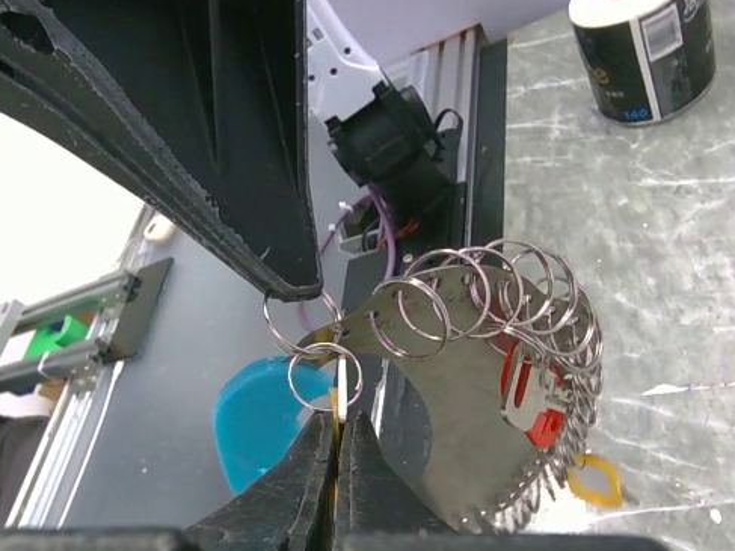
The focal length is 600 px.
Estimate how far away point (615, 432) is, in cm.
39.8
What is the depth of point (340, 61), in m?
0.461
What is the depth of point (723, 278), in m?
0.414
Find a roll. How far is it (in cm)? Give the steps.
Pixel: (646, 49)
Edge pixels: (583, 58), (714, 58)
Span in pixels = 714 - 583 = 131 px
Physical span ~ 10.6 cm
Depth = focal length * physical span / span in pixels = 600 * 10.6 / 131 = 48.5 cm
